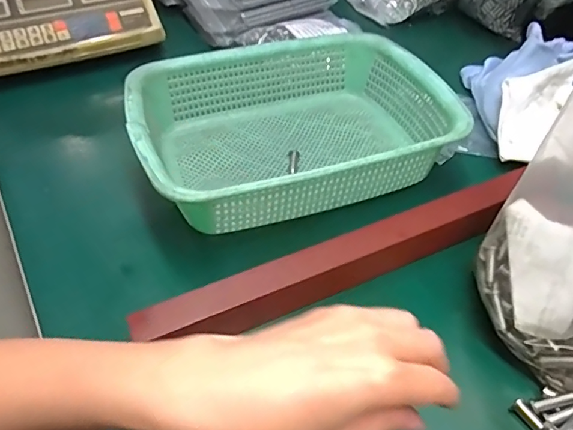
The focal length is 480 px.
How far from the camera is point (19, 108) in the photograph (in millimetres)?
601

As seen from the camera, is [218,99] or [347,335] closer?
[347,335]

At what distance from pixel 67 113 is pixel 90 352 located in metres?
0.464

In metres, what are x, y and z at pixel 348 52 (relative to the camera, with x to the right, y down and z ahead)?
(0.072, -0.187, 0.550)

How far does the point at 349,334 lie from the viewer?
221mm

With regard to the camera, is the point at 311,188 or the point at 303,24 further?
the point at 303,24

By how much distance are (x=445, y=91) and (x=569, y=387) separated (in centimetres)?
27.6

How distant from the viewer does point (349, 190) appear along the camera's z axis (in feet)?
1.389

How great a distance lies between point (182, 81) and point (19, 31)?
240mm

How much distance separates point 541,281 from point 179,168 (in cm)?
33.5

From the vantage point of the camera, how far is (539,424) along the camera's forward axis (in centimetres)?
30.6

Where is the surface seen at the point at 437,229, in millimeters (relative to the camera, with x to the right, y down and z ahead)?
(125, 12, 395)

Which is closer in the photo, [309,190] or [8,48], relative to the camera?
[309,190]

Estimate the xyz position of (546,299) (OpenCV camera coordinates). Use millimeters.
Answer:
(168, 55, 309)

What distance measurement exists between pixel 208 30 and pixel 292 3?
12.7cm

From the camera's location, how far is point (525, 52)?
18.86 inches

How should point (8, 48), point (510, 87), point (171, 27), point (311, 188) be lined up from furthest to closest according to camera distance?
1. point (171, 27)
2. point (8, 48)
3. point (510, 87)
4. point (311, 188)

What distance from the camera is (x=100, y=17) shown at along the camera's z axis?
624 millimetres

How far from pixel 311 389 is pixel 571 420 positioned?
20.4cm

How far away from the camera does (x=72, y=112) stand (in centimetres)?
61.9

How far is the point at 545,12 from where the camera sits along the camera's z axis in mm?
663

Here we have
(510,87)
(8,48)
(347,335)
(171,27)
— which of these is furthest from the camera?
(171,27)

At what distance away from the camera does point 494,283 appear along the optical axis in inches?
13.86
